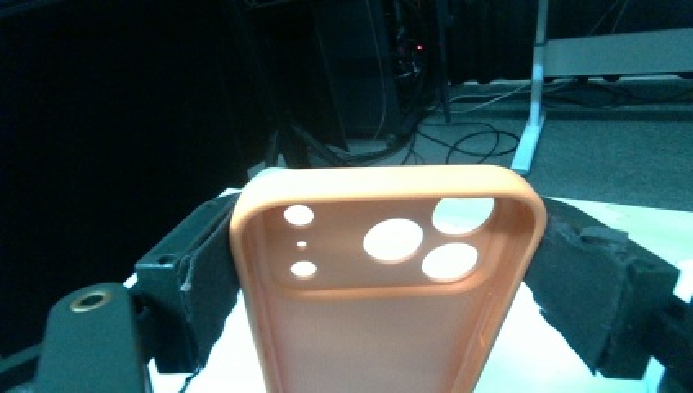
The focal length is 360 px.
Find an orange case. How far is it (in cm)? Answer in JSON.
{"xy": [366, 326], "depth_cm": 10.8}
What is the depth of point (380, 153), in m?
1.690
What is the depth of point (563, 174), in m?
1.341
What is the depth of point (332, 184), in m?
0.078
